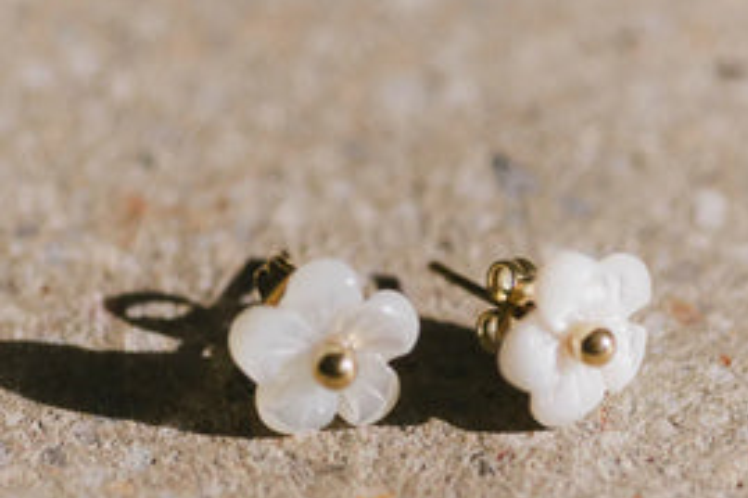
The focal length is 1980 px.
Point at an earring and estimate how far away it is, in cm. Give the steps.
Pixel: (563, 326)
Edge pixels: (432, 265), (640, 357)
Size in the image = √((640 − 432)² + (357 − 265)²) = 227 px
Real size ≈ 1.3 cm
Depth = focal length × real size / size in the image = 1980 × 1.3 / 227 = 11.3 cm
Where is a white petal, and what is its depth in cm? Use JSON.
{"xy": [268, 340], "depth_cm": 10.8}
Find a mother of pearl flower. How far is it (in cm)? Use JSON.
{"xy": [323, 349], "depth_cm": 10.8}
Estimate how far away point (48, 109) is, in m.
0.129
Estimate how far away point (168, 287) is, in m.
0.120
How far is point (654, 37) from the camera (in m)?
0.137
